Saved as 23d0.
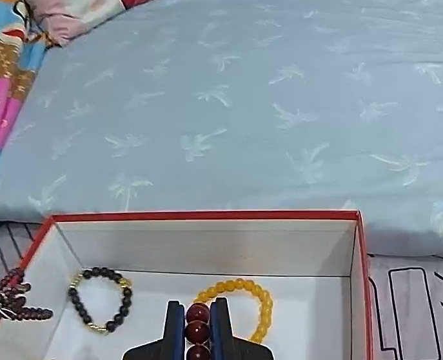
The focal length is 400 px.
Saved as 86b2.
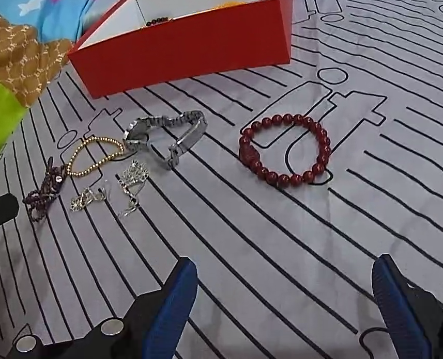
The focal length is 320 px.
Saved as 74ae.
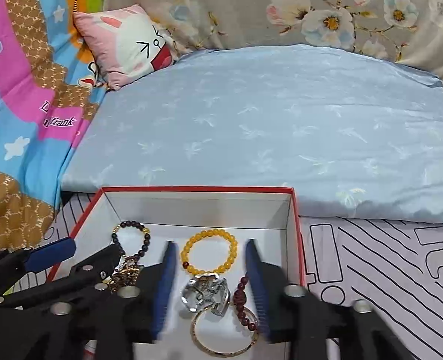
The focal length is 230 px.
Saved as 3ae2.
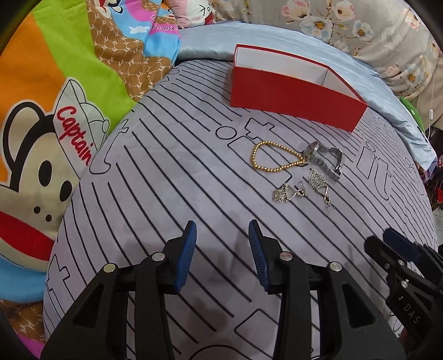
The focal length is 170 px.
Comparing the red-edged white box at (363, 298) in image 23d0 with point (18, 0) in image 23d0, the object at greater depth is point (18, 0) in image 23d0.
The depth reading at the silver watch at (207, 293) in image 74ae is twenty-one centimetres.
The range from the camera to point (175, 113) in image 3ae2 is twenty-two centimetres.
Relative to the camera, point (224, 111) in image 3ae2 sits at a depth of twenty-three centimetres.
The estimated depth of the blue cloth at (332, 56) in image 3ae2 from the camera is fifty-eight centimetres.
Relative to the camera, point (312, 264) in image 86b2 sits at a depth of sixteen centimetres.
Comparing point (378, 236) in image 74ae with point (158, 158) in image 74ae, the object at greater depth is point (158, 158) in image 74ae.
